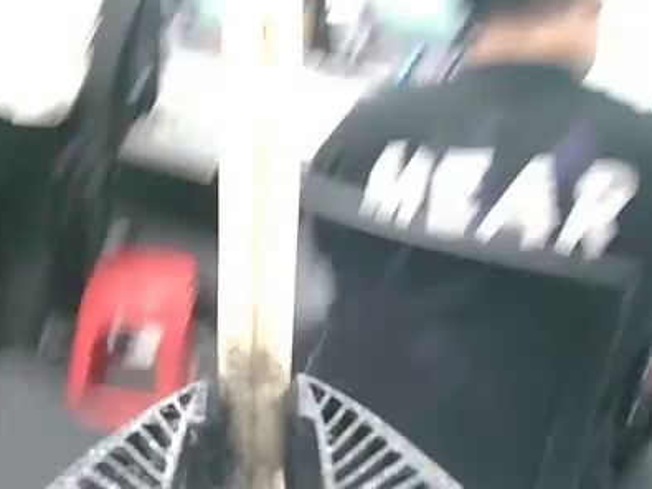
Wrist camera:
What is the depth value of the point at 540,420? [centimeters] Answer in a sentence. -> The point at 540,420 lies at roughly 71.7 centimeters from the camera.
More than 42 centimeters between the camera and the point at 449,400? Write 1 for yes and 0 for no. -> 1
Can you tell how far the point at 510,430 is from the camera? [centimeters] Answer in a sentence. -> Along the camera's viewing axis, the point at 510,430 is 72.0 centimeters out.
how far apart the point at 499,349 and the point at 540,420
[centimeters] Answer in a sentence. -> The direct distance between the point at 499,349 and the point at 540,420 works out to 8.0 centimeters.
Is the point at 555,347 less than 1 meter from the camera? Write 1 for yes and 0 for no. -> 1
